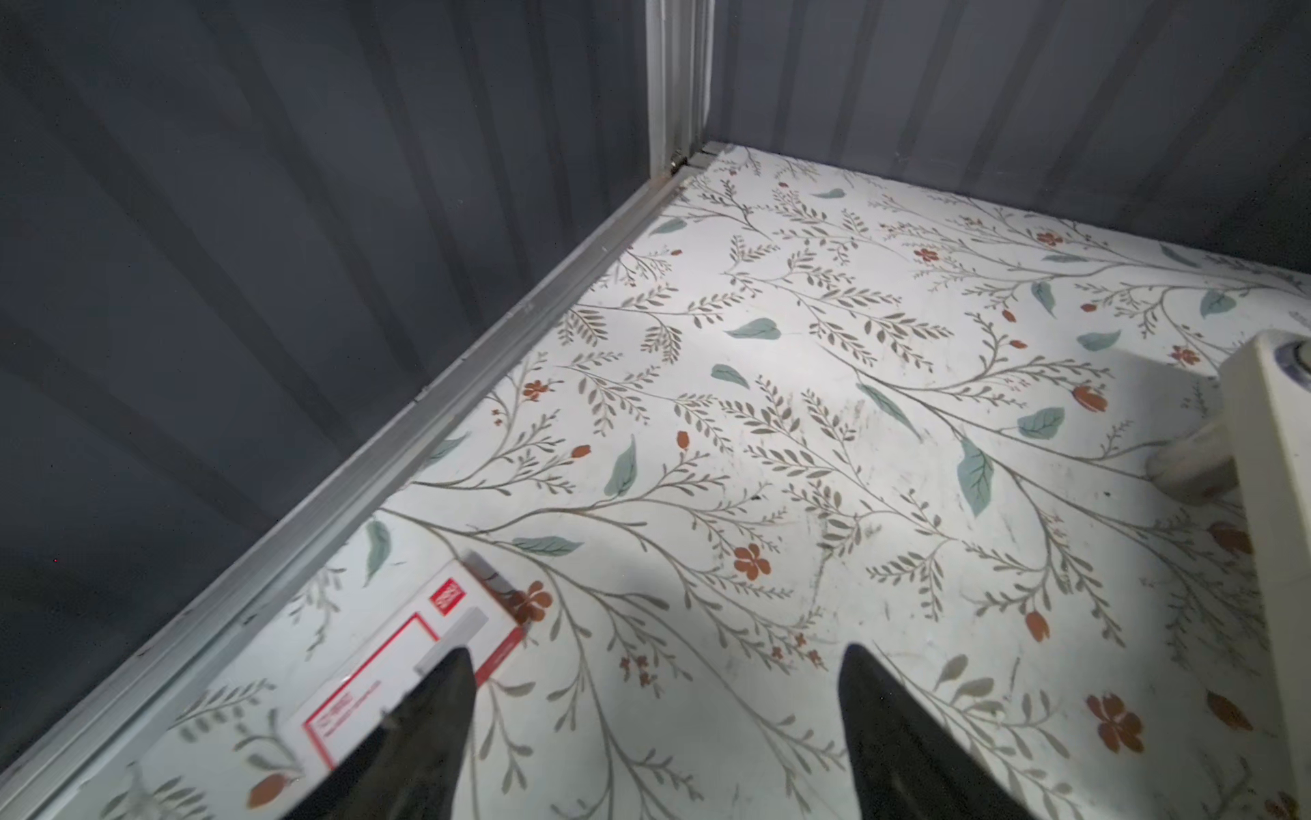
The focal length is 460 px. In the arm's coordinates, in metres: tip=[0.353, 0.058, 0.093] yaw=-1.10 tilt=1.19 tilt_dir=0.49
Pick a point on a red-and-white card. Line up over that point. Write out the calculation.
Red-and-white card: pixel (397, 675)
Where the gripper would land: (659, 742)
Gap right in the image: about -0.090 m
Gap up in the image: about 0.018 m
Image right, in the arm's axes = (cos(yaw), sin(yaw)) = (cos(-1.10), sin(-1.10)) = (0.454, -0.891)
Image up, in the arm's axes = (-sin(yaw), cos(yaw)) = (0.891, 0.454)
Move = gap right * image right + gap up * image up = -0.090 * (0.454, -0.891) + 0.018 * (0.891, 0.454) = (-0.025, 0.088) m
Target = tip + move = (0.353, 0.058) + (-0.025, 0.088) = (0.328, 0.146) m
Distance to move = sqrt((-0.025)^2 + 0.088^2) = 0.091 m
Lined up before moving (within 0.02 m)? 0.091 >= 0.02, so no
